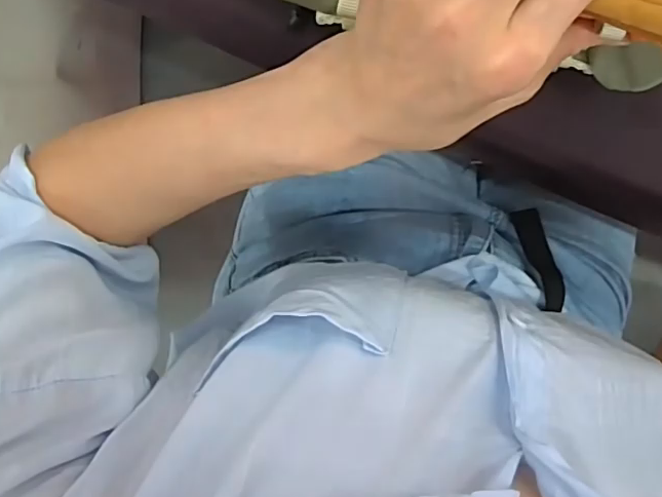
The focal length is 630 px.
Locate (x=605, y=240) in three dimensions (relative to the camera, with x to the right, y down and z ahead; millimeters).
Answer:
(260, -2, 564)

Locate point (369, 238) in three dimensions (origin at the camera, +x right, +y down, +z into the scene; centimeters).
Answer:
(3.0, -0.8, 48.8)

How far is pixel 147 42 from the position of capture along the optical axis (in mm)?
1074

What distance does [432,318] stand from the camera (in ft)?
0.92

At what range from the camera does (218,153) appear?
0.903ft

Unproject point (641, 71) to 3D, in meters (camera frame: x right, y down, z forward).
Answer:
(0.143, -0.080, 0.259)

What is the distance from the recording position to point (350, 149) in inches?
10.38

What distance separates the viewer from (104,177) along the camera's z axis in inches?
11.42

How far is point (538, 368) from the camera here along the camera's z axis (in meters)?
0.27

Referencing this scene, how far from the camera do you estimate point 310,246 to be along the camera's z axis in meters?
0.50

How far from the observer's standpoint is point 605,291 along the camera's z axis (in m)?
0.55

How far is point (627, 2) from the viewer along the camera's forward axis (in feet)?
0.64
